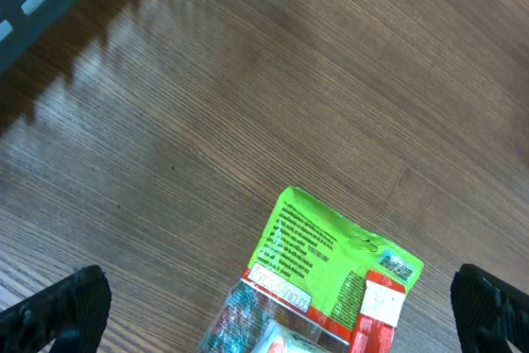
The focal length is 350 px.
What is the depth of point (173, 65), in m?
0.264
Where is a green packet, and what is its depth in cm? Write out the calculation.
Position in the image: (318, 252)
Opposite edges: (303, 315), (356, 224)
Size in the image = sqrt((356 - 303)^2 + (315 - 224)^2) = 105 px
Actual size ≈ 7.5 cm
Depth = focal length * actual size / size in the image = 350 * 7.5 / 105 = 25.0 cm
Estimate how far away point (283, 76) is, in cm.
29.0
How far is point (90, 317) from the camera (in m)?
0.087
